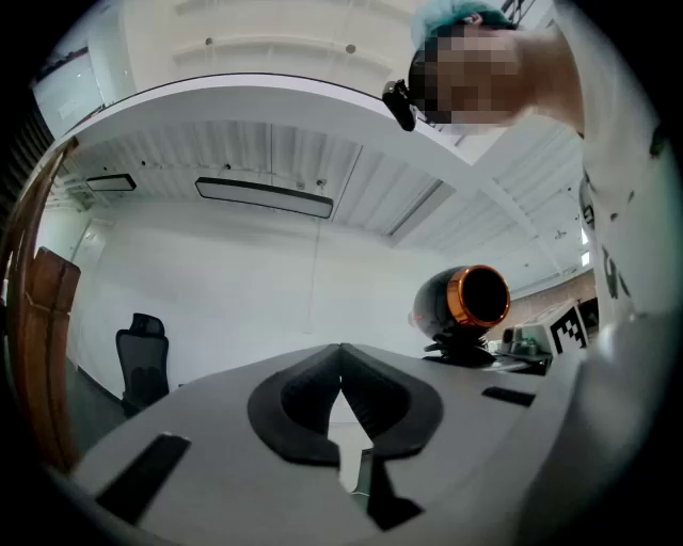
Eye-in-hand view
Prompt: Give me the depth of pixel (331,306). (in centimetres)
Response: 153.9

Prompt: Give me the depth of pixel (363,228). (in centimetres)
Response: 200.5

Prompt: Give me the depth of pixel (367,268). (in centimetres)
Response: 182.1

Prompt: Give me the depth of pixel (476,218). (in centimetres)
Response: 158.1

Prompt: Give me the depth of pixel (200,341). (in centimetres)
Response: 107.7

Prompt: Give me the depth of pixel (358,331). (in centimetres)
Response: 151.7

